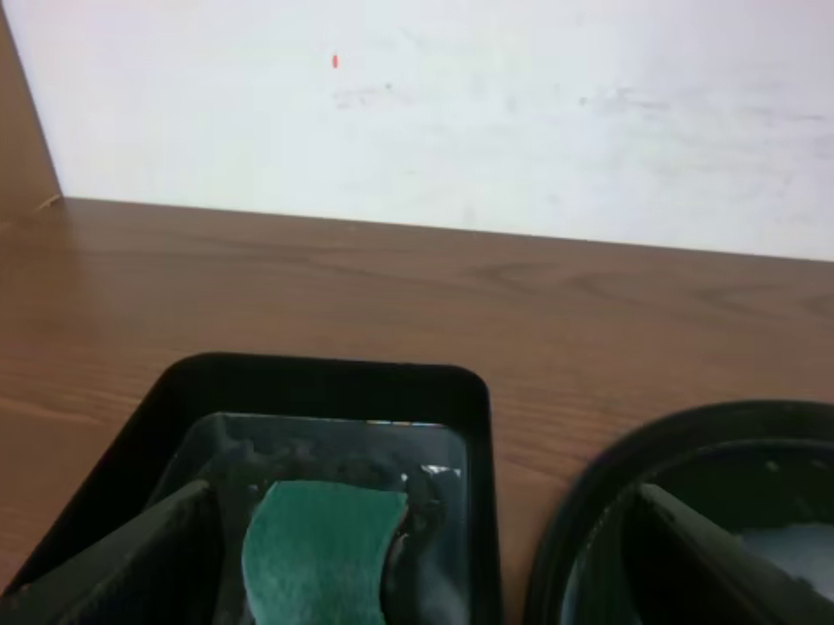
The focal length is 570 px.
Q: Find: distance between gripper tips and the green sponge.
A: 6.9 in
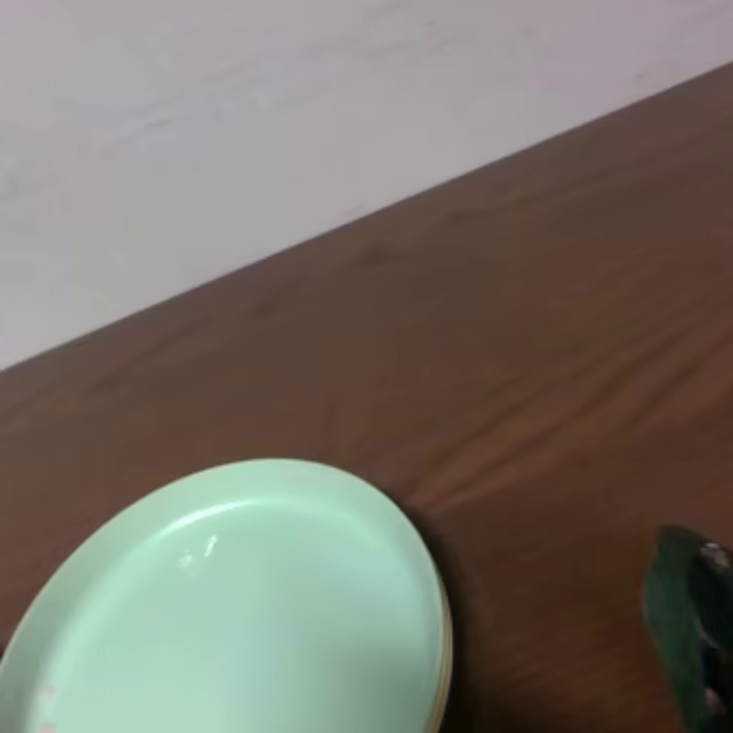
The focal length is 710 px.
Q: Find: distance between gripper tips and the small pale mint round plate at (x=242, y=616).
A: 8.8 in
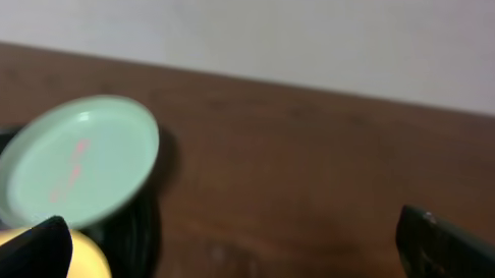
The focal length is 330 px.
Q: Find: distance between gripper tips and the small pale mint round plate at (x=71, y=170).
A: 13.1 in
